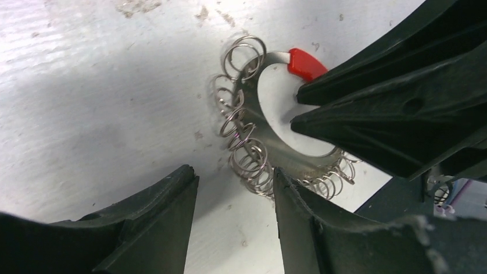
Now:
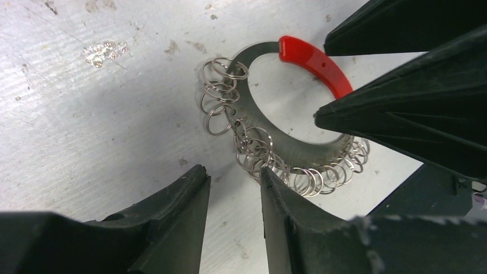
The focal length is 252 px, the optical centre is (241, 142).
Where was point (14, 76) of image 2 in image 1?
[34, 8]
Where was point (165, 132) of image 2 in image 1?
[185, 100]
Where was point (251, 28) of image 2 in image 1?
[277, 12]
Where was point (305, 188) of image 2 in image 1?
hidden
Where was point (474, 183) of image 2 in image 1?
[436, 192]
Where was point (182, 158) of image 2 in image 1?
[198, 131]
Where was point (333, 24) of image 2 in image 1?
[345, 23]
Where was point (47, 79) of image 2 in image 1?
[71, 20]
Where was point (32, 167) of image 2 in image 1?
[38, 117]
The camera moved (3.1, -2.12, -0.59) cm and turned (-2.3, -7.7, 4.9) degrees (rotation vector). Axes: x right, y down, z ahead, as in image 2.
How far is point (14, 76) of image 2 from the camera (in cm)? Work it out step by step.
In image 1: (34, 8)
Lens distortion: small
Without the rotation = (34, 8) rotated by (2.3, 7.7, -4.9) degrees = (72, 24)
Shift in x = 72 - 14 = 58 px
Pixels from centre = 72 - 241 = -169 px
Depth = (focal length · move right - pixels from centre · move ahead) / shift = (252 · 3.1 - (-169) · (-0.59)) / 58 = (781.2 - 99.71) / 58 = 681.49 / 58 = 11.7 cm
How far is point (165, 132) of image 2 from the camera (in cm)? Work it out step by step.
In image 1: (185, 100)
Lens distortion: small
Without the rotation = (185, 100) rotated by (2.3, 7.7, -4.9) degrees = (216, 94)
Shift in x = 216 - 165 = 51 px
Pixels from centre = 216 - 241 = -25 px
Depth = (focal length · move right - pixels from centre · move ahead) / shift = (252 · 3.1 - (-25) · (-0.59)) / 51 = (781.2 - 14.75) / 51 = 766.45 / 51 = 15.0 cm
